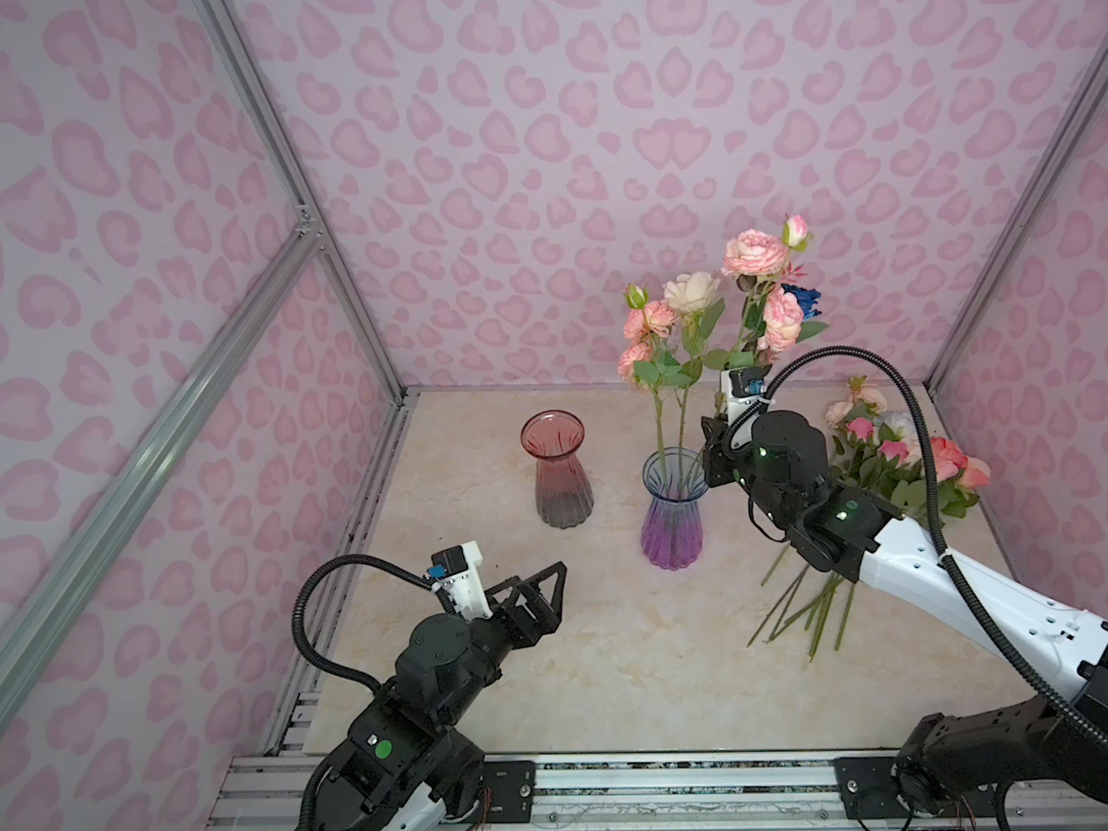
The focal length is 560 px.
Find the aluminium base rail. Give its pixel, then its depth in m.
(239, 793), 0.778 m
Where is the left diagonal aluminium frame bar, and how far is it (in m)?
(254, 312), 0.786 m
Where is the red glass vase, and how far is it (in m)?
(564, 498), 0.939 m
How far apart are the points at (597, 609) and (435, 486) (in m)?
0.405
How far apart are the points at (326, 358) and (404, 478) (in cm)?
25.9
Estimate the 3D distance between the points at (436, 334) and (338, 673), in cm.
77.0
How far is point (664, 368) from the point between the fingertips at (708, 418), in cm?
8.9
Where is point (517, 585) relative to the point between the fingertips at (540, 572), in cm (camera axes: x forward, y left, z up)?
-9.2, 1.0, 0.9
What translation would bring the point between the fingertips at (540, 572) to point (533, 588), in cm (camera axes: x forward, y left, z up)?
-9.5, -0.9, 0.5
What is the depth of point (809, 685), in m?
0.844
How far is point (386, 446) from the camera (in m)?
1.190
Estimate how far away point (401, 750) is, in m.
0.533
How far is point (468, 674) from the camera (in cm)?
56.9
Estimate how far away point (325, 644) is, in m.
0.904
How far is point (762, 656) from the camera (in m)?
0.870
